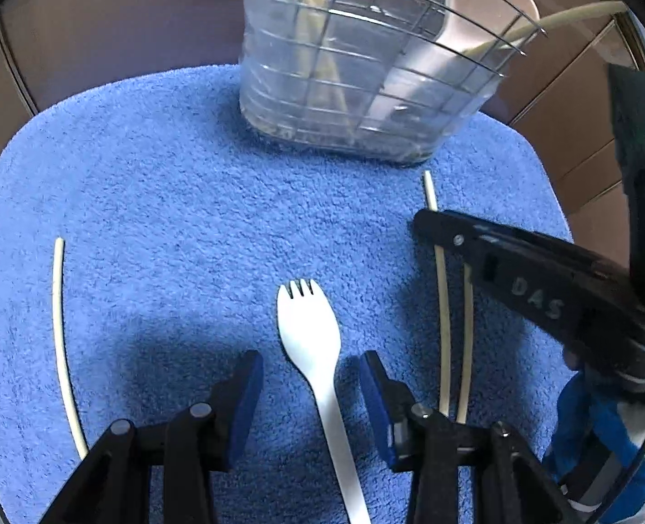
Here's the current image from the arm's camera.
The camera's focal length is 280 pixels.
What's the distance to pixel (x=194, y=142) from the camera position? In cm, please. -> 14.6 cm
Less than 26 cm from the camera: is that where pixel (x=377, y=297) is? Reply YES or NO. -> YES
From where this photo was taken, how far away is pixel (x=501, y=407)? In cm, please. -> 14.0 cm
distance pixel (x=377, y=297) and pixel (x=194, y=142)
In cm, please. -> 14.1 cm
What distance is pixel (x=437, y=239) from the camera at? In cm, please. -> 13.4 cm
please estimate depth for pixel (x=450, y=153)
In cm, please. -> 20.1 cm
